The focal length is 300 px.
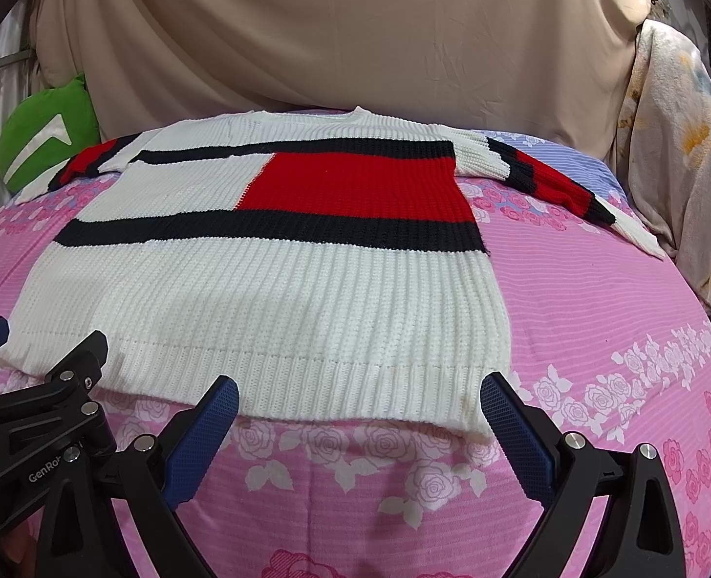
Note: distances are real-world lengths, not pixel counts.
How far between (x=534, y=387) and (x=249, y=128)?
18.77 inches

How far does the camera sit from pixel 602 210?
11.79 inches

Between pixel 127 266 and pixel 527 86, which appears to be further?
pixel 527 86

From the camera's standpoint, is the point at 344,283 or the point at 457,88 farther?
the point at 457,88

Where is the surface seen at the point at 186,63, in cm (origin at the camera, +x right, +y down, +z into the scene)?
(-36.9, -48.9, 43.8)

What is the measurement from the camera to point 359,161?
0.339 meters

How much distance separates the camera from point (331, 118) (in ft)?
1.448

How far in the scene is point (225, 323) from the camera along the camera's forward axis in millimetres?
166

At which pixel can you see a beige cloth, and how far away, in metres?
(359,39), 0.401 metres

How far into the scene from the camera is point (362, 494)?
0.345ft

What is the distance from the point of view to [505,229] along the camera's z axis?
0.844 feet

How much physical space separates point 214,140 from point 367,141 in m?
0.228

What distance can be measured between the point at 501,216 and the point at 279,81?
1.639ft

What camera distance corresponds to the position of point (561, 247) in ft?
0.801

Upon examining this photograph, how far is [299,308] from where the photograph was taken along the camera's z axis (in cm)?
17.7

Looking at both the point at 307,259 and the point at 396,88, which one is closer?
the point at 307,259

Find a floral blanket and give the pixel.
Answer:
(677,137)

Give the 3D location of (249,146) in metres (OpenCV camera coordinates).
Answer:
(-0.145, -0.195, 0.362)

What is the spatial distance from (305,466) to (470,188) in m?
0.317
